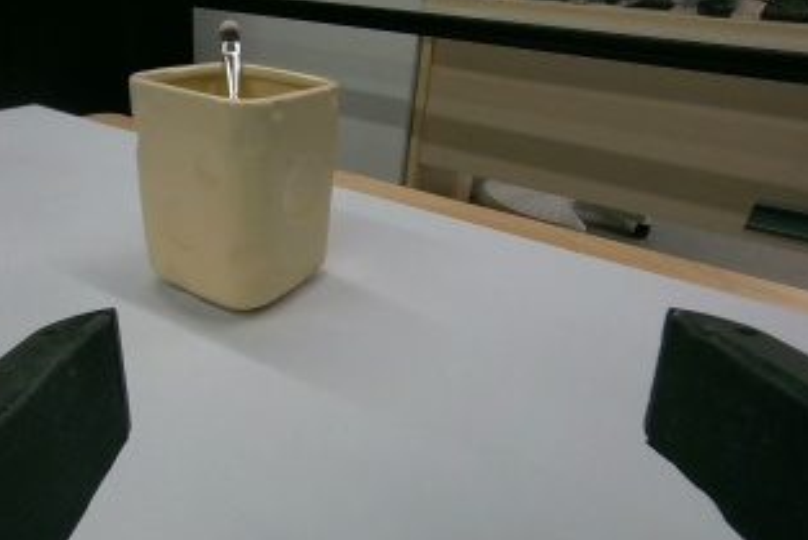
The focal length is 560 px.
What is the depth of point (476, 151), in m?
1.46
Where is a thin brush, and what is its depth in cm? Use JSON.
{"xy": [231, 29], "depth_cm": 30.5}
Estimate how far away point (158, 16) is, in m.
1.42
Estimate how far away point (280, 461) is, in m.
0.21
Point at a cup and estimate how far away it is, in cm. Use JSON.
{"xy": [233, 156], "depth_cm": 24.2}
